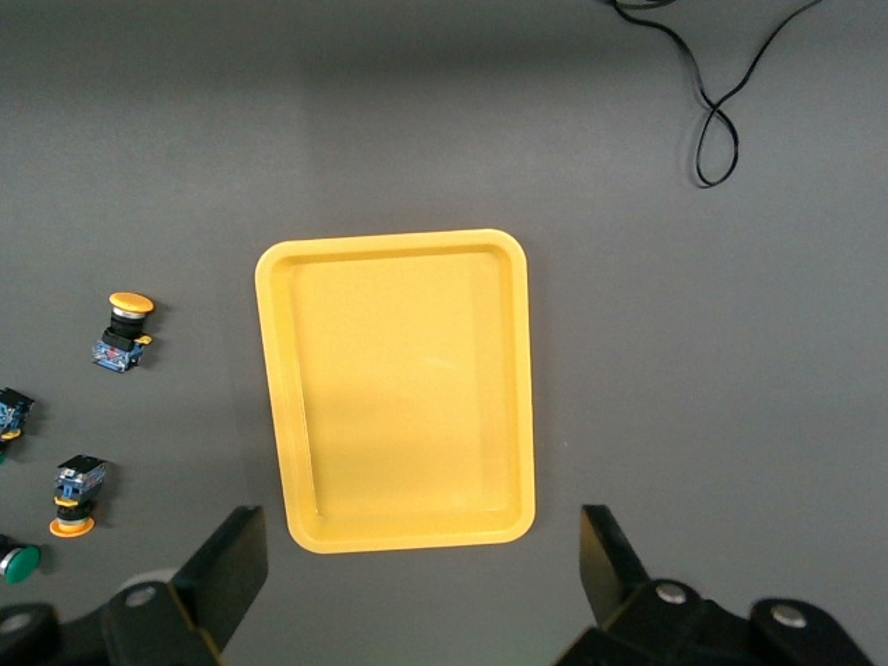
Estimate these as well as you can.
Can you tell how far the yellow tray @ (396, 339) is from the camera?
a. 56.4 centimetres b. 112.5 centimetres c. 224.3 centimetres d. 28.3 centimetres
a.
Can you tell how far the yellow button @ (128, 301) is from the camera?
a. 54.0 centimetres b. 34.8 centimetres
a.
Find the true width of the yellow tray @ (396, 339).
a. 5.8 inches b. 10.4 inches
b.
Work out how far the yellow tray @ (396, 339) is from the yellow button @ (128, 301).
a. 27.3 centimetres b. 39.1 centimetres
a.
